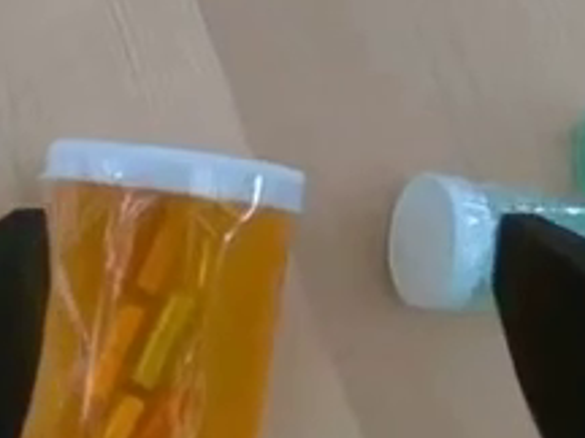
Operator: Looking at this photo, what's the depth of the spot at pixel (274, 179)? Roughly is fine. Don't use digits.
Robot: one hundred forty-four millimetres
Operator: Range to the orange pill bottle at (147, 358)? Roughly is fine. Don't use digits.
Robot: one hundred thirty-three millimetres
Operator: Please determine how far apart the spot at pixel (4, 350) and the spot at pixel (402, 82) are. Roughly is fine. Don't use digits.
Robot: one hundred eighteen millimetres
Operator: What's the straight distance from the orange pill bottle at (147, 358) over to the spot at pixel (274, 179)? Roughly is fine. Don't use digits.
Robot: thirty-five millimetres
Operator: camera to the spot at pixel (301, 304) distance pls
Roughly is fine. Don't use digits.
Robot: one hundred eighty-five millimetres
